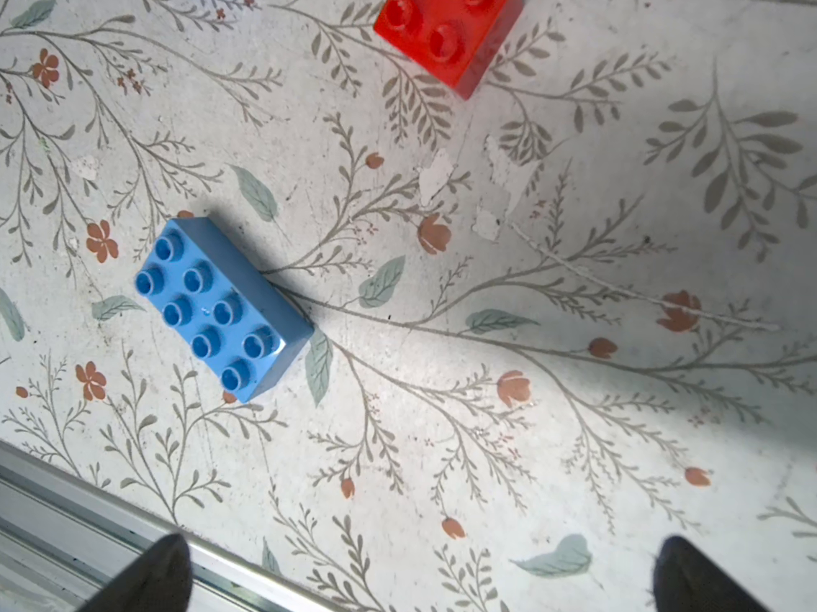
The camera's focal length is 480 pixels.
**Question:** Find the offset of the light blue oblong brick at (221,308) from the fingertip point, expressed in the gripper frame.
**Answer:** Looks like 7.6cm left, 0.3cm up and 9.0cm forward.

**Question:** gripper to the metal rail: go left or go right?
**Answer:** I'm going with left.

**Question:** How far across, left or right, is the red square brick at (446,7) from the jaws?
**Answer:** 0.4cm right, roughly.

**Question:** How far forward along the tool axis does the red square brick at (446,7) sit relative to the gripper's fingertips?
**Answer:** 9.7cm forward.

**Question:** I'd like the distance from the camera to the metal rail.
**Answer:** The camera is 21.1cm from the metal rail.

